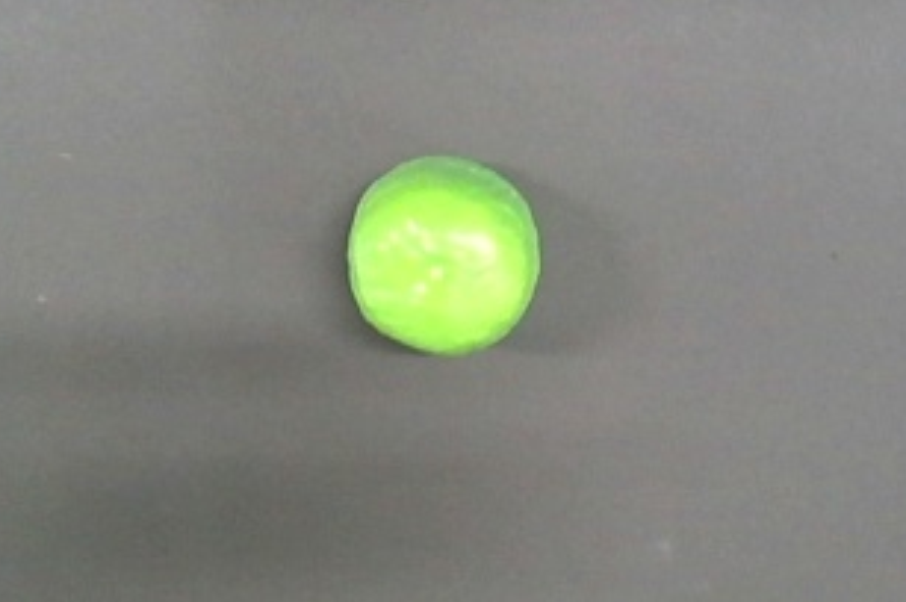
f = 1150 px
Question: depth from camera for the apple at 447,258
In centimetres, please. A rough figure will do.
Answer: 41 cm.

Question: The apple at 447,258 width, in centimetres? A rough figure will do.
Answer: 7 cm.

